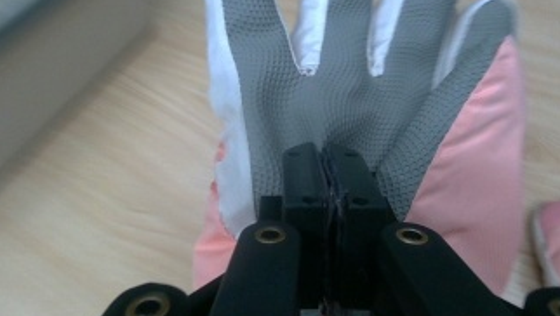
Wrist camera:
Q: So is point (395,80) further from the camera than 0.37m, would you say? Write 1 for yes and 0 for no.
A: 0
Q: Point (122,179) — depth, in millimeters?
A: 257
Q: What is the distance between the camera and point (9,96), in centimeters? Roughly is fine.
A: 24
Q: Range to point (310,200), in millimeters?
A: 82
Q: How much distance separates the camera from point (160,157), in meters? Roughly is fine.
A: 0.26
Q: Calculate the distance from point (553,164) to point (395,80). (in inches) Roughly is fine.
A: 6
